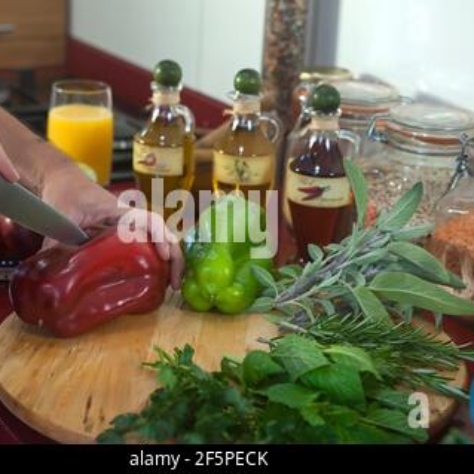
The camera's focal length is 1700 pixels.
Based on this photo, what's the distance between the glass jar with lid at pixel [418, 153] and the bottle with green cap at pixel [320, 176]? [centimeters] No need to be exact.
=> 11 cm
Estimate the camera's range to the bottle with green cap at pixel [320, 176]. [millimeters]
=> 1850 mm
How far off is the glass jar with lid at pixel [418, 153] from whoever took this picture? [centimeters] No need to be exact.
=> 181 cm
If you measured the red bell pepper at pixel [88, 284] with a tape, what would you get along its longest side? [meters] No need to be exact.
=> 0.16 m
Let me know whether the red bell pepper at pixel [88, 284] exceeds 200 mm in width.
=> no
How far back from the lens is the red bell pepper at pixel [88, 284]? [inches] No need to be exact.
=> 66 in
